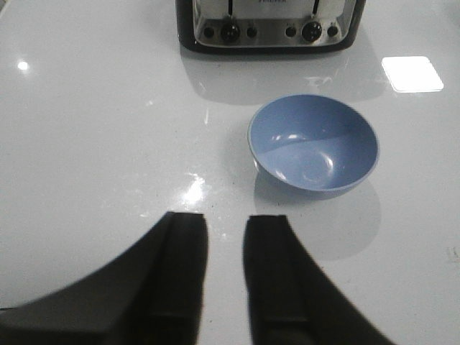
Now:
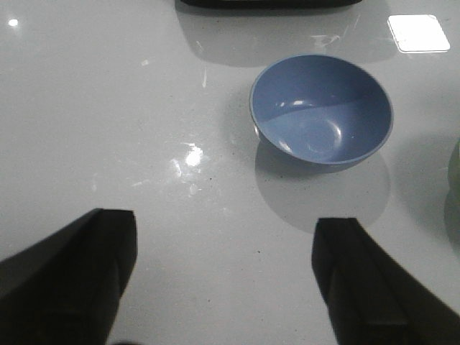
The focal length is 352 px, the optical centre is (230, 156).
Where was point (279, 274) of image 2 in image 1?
hidden
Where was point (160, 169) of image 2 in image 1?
[165, 198]
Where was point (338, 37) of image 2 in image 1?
[329, 79]
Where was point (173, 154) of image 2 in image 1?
[177, 184]
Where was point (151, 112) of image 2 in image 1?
[157, 146]
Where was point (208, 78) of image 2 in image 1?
[210, 115]
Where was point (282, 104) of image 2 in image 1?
[278, 138]
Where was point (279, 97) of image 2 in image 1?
[275, 132]
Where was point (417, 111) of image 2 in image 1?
[404, 144]
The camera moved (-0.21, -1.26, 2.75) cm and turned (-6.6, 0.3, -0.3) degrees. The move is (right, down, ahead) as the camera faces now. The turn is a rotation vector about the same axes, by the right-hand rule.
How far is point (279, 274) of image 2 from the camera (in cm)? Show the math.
Same point in image 1: hidden, so can't triangulate
Estimated depth ≈ 30.6 cm
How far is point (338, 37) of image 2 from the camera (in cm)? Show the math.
Same point in image 1: (329, 79)
Lens distortion: small
Corrected for the turn = (329, 79) rotated by (6.6, -0.3, 0.3) degrees = (331, 36)
Parallax in x = 331 - 338 = -7 px, too small to triangulate
Estimated depth ≈ 47.1 cm
